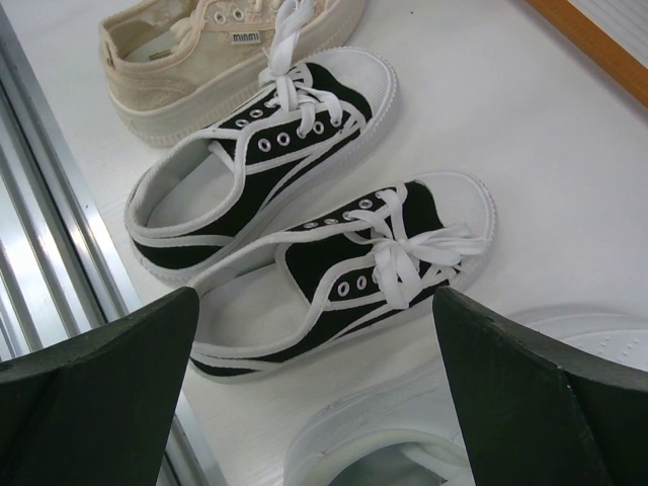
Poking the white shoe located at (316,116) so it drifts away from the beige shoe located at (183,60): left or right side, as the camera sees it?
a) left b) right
a
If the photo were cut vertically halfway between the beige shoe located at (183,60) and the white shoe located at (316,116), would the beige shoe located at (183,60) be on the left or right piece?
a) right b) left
b
